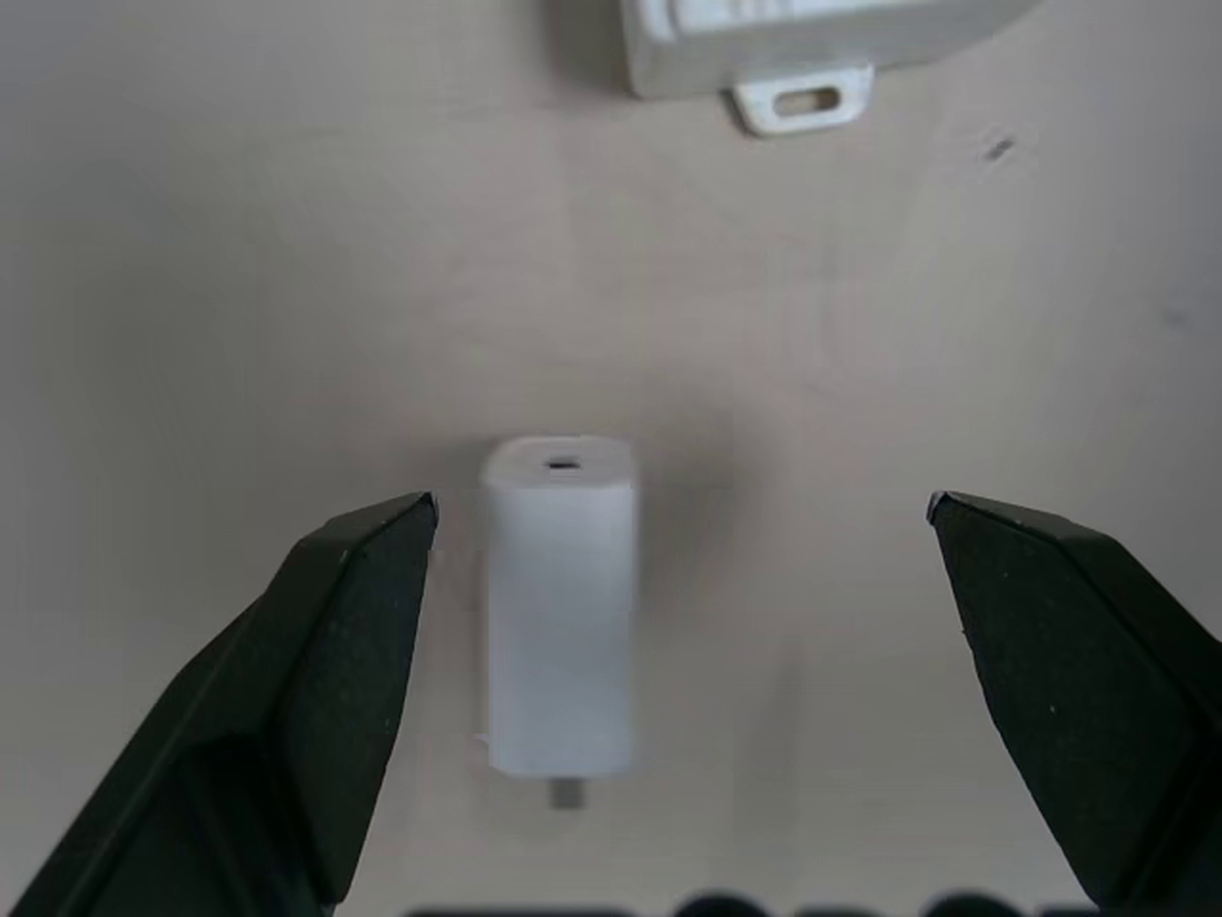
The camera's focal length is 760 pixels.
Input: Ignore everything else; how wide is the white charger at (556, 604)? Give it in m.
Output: 0.022 meters
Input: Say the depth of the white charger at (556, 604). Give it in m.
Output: 0.109 meters
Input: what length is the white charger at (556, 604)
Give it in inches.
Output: 2.2 inches
